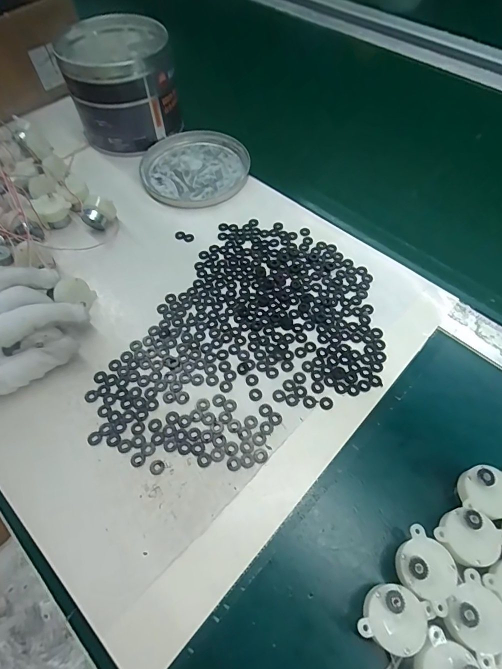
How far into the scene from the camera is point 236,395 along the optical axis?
0.993ft

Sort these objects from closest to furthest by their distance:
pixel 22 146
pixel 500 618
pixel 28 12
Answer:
pixel 500 618, pixel 22 146, pixel 28 12

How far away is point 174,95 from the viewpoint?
44.5 cm

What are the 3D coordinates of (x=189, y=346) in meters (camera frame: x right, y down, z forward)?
(-0.054, 0.010, 0.326)

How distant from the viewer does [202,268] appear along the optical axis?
0.37 meters

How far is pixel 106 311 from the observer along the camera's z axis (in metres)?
0.35

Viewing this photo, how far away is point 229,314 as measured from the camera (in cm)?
34.4

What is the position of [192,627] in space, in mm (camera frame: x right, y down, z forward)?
(-36, 180, 225)

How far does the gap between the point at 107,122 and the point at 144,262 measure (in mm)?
192

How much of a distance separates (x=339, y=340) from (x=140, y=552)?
0.22 metres

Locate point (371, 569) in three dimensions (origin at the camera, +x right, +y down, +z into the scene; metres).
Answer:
(0.079, 0.153, 0.240)

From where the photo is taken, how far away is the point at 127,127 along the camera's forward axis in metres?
0.44

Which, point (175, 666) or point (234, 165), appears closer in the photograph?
point (175, 666)

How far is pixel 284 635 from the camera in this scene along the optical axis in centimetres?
22.4

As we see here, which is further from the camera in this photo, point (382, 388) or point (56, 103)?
point (56, 103)

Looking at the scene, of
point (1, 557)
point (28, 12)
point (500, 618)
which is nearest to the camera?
point (500, 618)

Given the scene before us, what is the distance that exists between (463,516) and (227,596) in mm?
158

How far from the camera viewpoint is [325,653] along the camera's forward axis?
0.718 feet

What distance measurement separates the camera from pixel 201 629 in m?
0.23

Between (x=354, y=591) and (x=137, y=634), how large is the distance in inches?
5.37

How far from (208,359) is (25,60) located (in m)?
0.49

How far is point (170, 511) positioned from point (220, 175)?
373mm

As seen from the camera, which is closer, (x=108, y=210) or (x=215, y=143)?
(x=108, y=210)
